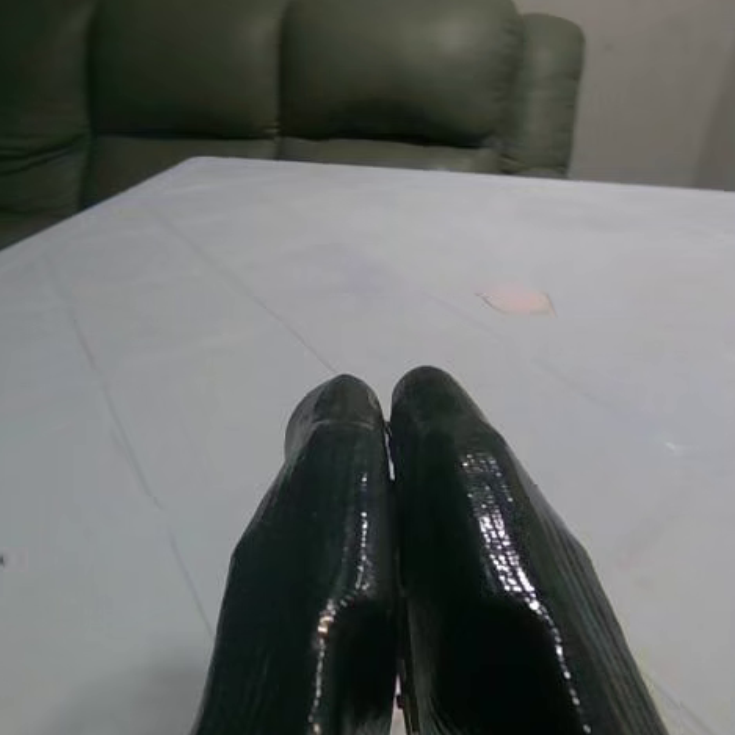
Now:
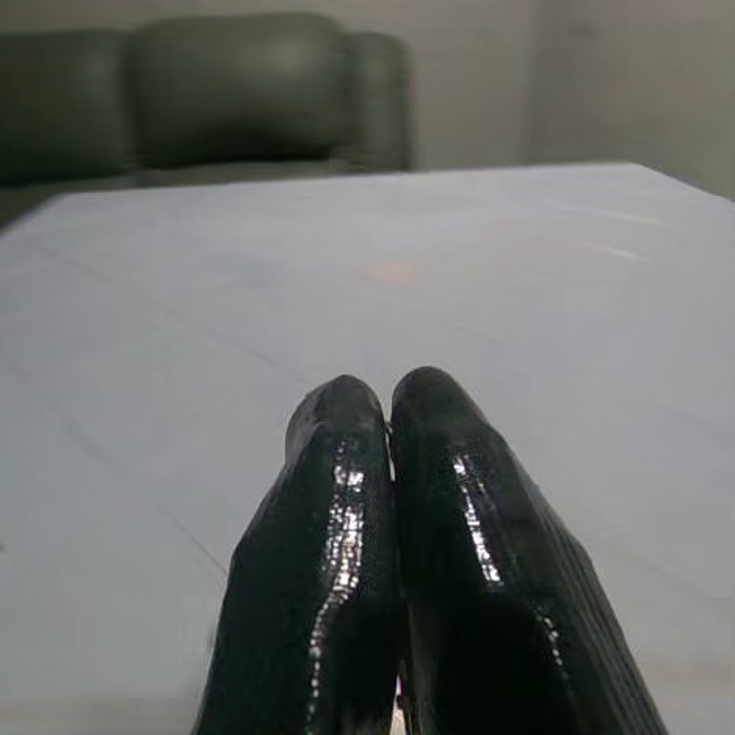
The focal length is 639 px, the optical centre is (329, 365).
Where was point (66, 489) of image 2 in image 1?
[93, 506]
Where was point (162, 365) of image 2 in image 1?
[236, 369]
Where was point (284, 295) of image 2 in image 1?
[389, 306]
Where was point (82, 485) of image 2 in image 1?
[110, 504]
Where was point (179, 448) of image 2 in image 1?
[226, 481]
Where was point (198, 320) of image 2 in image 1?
[289, 320]
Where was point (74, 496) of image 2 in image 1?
[98, 517]
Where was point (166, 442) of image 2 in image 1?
[215, 469]
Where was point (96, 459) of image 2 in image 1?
[134, 475]
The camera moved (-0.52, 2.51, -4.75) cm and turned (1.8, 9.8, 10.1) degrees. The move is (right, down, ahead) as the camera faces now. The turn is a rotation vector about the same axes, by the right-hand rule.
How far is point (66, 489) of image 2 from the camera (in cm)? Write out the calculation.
Same point in image 1: (93, 506)
Lens distortion: small
Corrected for the turn = (93, 506) rotated by (-1.8, -9.8, -10.1) degrees = (-9, 592)
Disparity in y = 592 - 489 = 103 px
Pixels from centre = 592 - 365 = 227 px
Depth = (focal length * move down - pixels from centre * move ahead) / disparity = (639 * 2.51 - 227 * (-4.75)) / 103 = (1603.89 - (-1078.25)) / 103 = 2682.14 / 103 = 26.0 cm
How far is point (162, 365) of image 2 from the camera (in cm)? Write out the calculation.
Same point in image 1: (236, 369)
Lens distortion: small
Corrected for the turn = (236, 369) rotated by (-1.8, -9.8, -10.1) degrees = (125, 416)
Disparity in y = 416 - 365 = 51 px
Pixels from centre = 416 - 365 = 51 px
Depth = (focal length * move down - pixels from centre * move ahead) / disparity = (639 * 2.51 - 51 * (-4.75)) / 51 = (1603.89 - (-242.25)) / 51 = 1846.14 / 51 = 36.2 cm
